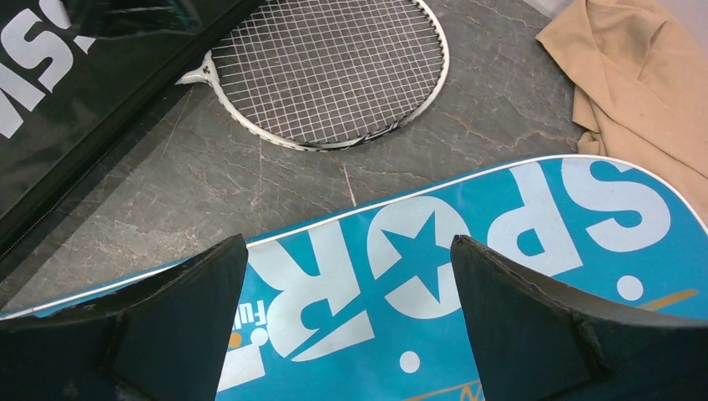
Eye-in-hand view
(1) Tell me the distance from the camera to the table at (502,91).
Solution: 15.0 inches.
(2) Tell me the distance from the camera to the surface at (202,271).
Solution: 4.1 inches.
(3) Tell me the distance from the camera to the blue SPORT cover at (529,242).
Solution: 12.3 inches.
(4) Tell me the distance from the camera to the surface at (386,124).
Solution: 13.8 inches.
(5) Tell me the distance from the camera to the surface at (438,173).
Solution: 13.8 inches.
